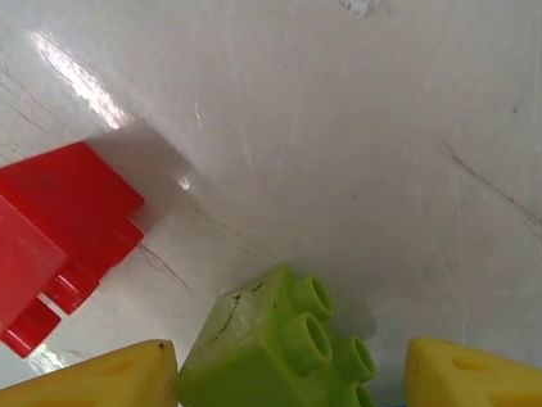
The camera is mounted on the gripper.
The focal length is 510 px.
<question>With y growing downward, would a filter keeping objects whose y is greater than the y of the loose red brick located at (18, 245) keep the loose lime brick located at (275, 380)?</question>
<answer>Yes.</answer>
<question>Excluding the object nearer the right edge of the view, which one remains, the loose red brick located at (18, 245) or the loose lime brick located at (275, 380)?</question>
<answer>The loose red brick.</answer>
<question>Suppose the loose red brick located at (18, 245) stays put and the loose lime brick located at (275, 380) gets nudged away from it. Seen from the camera, does the loose lime brick located at (275, 380) slide right or left?</question>
<answer>Right.</answer>
